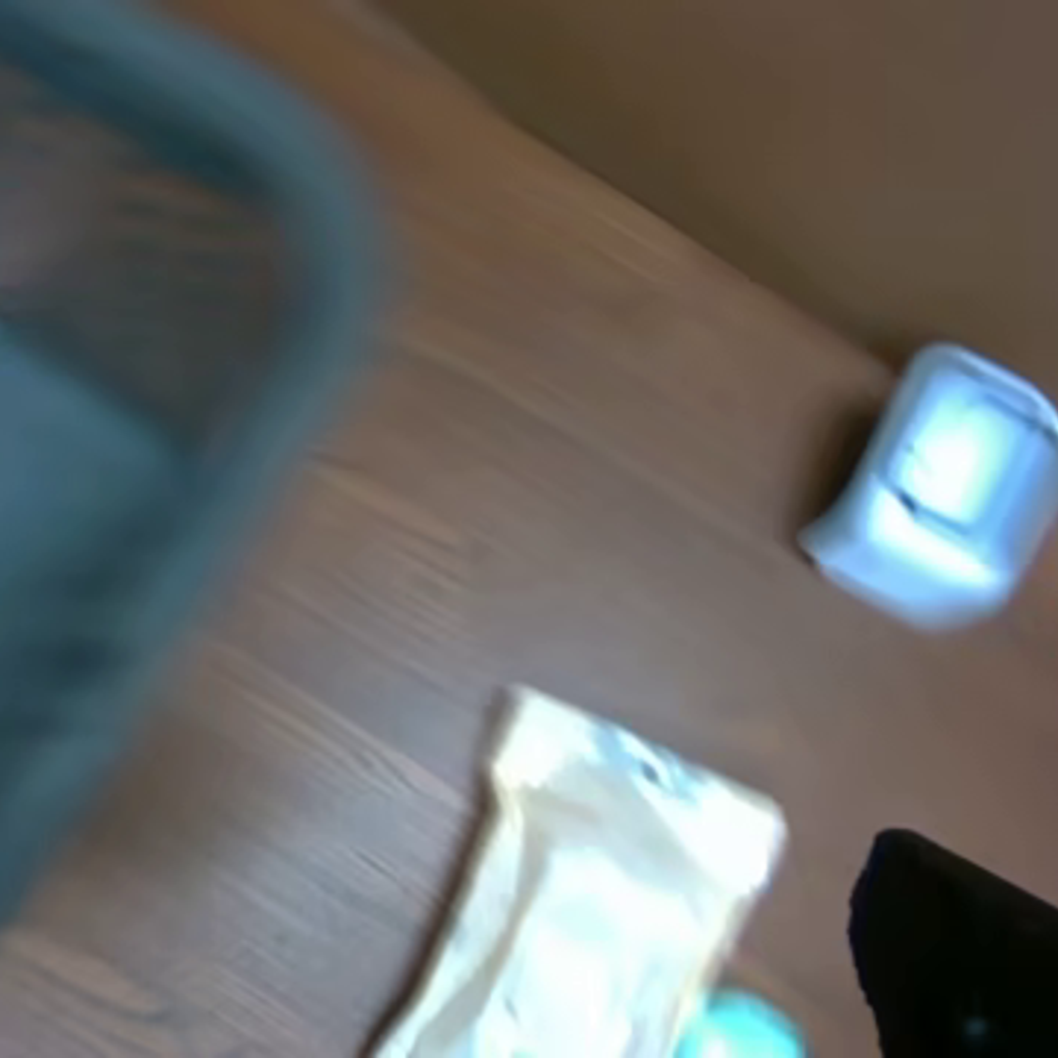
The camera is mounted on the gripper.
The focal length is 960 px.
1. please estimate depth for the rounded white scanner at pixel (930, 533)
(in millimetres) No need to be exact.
528 mm.
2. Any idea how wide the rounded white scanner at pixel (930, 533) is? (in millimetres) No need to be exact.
107 mm.
